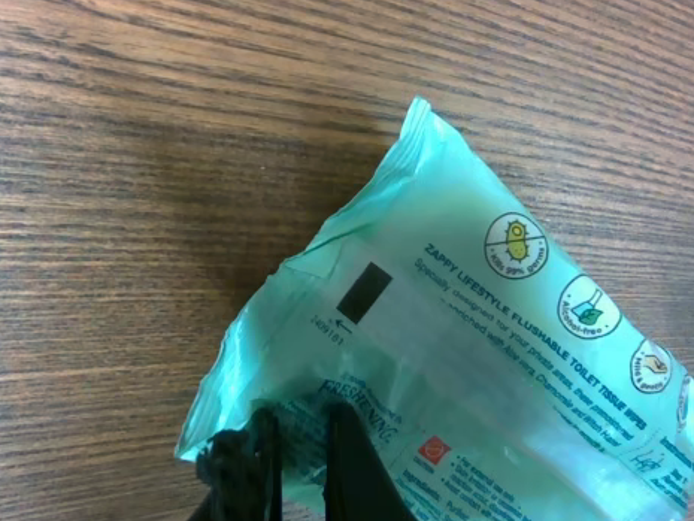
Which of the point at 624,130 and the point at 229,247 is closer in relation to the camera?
the point at 229,247

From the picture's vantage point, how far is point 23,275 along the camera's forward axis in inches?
3.02

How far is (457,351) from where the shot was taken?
93 mm

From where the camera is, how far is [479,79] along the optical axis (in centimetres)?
11.5

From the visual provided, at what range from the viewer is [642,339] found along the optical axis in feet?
0.341

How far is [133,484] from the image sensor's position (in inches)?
3.63

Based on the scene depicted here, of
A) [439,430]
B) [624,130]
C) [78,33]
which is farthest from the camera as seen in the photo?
[624,130]

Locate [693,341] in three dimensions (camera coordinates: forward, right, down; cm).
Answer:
(18.2, 12.3, 2.9)

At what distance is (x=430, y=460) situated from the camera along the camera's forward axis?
98 mm

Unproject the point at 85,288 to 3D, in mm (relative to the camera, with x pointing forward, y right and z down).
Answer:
(82, -46, 5)

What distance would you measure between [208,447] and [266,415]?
15 millimetres

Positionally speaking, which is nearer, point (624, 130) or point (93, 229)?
point (93, 229)

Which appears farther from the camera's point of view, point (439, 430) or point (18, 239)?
point (439, 430)

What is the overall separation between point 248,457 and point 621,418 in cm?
7.7

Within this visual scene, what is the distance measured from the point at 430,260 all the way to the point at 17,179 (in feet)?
0.234

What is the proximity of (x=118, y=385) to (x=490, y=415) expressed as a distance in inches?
2.83

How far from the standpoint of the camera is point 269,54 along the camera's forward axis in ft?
0.297

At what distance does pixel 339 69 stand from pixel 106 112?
0.046m

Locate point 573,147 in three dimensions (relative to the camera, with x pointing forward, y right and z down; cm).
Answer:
(13.4, 6.0, -3.0)

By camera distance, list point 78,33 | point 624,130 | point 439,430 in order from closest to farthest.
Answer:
point 78,33 → point 439,430 → point 624,130

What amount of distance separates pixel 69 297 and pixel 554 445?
98 millimetres

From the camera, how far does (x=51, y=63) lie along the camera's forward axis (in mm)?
74

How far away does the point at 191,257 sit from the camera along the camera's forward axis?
0.296ft
